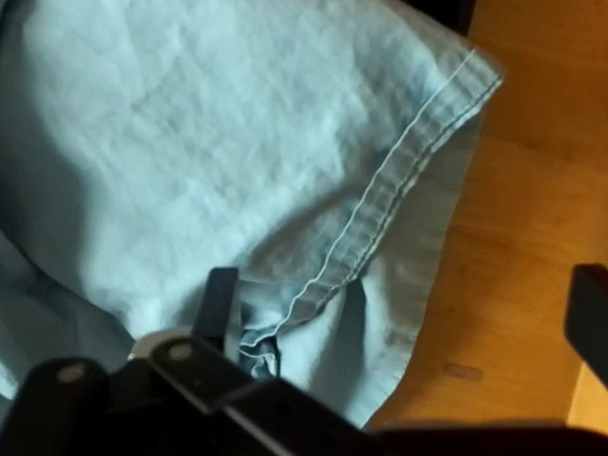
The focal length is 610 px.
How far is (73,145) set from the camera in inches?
9.10

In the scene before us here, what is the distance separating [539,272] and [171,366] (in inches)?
9.48

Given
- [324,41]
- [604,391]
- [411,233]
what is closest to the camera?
[324,41]

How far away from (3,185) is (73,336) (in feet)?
0.229

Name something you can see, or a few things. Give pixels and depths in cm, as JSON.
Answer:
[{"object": "blue cloth", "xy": [174, 128], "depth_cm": 22.6}]

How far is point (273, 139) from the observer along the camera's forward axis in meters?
0.223

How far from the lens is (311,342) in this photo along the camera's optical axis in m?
0.261

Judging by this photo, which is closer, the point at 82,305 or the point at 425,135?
the point at 425,135

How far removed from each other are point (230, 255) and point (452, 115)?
9.6cm

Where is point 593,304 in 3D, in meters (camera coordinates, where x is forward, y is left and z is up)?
(0.149, -0.069, -0.018)

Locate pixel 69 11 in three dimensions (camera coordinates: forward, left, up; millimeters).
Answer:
(220, 86, 79)

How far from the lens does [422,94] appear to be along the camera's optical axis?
218mm

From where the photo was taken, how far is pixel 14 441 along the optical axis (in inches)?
3.58

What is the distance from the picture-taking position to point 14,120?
0.759 feet

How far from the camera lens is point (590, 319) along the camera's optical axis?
15.1 centimetres

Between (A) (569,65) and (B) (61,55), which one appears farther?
(A) (569,65)

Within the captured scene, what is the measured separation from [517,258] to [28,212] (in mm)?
225

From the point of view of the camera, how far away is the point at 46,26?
0.223 meters
